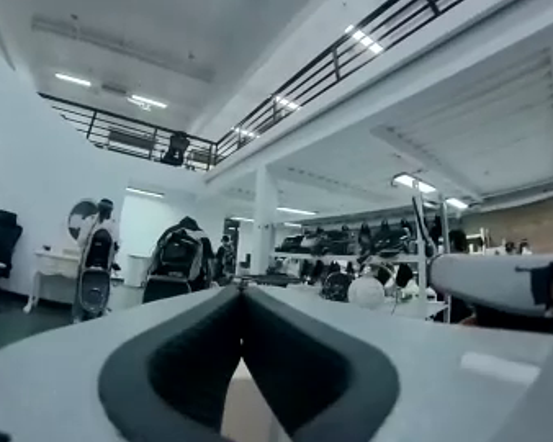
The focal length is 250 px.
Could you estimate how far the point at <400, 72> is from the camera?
approx. 67.7 inches
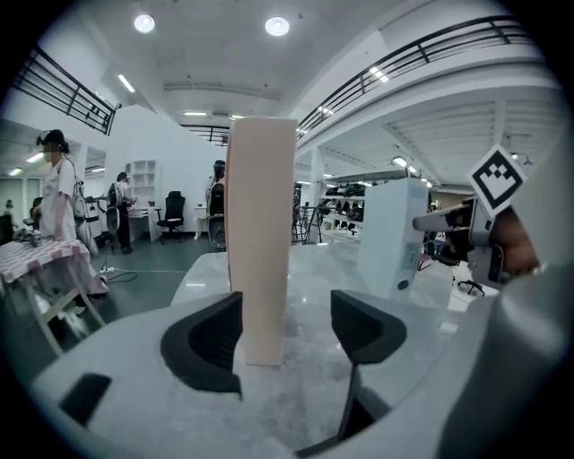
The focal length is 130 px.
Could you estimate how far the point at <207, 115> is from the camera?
approx. 204.9 inches
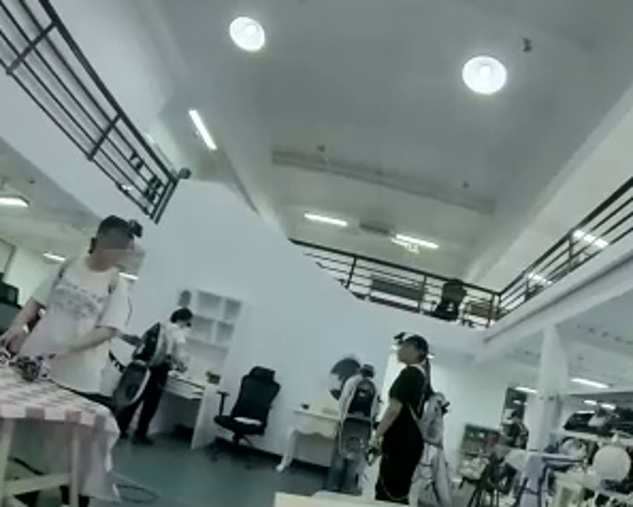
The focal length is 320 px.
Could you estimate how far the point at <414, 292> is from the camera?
approx. 233.0 inches
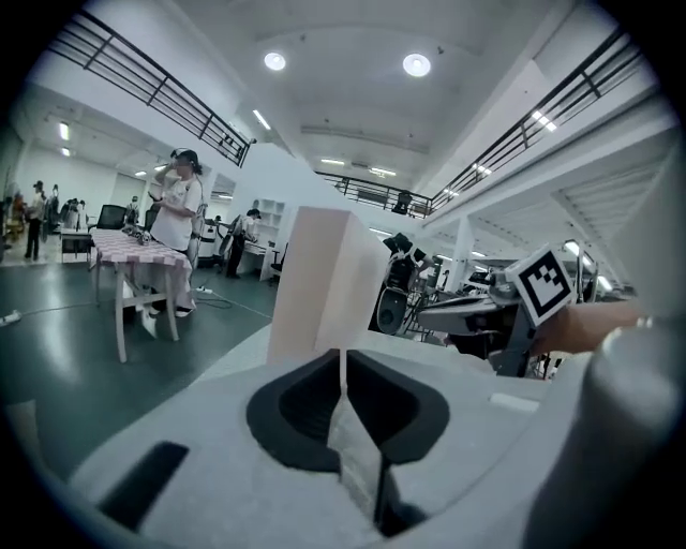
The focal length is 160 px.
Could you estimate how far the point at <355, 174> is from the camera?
approx. 303.4 inches
